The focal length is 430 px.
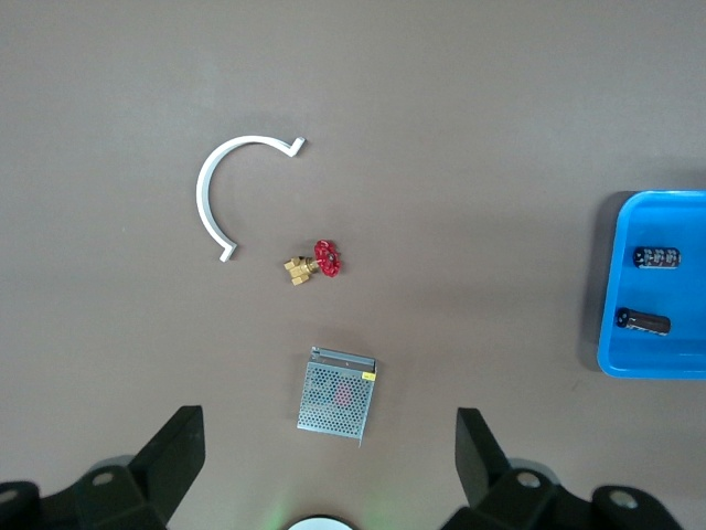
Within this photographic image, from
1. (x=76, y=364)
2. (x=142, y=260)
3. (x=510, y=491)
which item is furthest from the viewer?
(x=76, y=364)

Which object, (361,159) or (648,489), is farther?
(648,489)

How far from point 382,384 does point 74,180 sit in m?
0.533

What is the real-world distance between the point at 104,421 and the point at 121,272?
0.835ft

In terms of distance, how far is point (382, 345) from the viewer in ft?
2.094

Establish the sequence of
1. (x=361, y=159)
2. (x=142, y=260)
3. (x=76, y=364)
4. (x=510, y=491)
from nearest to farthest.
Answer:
1. (x=510, y=491)
2. (x=361, y=159)
3. (x=142, y=260)
4. (x=76, y=364)

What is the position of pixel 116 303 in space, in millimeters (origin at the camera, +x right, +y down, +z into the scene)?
(-360, 50, 636)

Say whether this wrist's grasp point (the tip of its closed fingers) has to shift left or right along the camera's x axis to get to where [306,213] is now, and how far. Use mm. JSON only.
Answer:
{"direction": "left", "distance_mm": 60}

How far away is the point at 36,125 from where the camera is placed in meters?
0.580

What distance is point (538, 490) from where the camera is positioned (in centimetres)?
10.0

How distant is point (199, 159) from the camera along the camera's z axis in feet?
1.916

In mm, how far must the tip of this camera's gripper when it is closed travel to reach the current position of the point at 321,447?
565

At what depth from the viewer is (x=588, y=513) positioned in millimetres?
98

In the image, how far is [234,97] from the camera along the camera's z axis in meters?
0.564

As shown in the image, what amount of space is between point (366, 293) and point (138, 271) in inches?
13.24

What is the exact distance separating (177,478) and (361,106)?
518 mm

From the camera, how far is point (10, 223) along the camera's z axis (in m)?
0.612

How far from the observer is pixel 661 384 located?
64.1cm

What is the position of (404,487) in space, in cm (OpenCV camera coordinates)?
(7.8, 35.5, 69.3)

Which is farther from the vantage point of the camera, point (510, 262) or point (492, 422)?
point (492, 422)

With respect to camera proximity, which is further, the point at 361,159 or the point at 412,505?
the point at 412,505

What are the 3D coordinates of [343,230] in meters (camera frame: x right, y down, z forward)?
(-0.018, -0.055, 0.601)

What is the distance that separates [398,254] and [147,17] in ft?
1.481

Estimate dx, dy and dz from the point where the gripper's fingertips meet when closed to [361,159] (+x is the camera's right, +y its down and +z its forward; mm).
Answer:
(17, -211, 413)

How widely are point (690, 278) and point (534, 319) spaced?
221 mm

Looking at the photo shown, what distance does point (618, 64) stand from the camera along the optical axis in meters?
0.540

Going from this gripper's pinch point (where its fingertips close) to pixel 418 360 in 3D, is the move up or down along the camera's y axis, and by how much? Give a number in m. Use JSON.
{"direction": "down", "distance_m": 0.074}
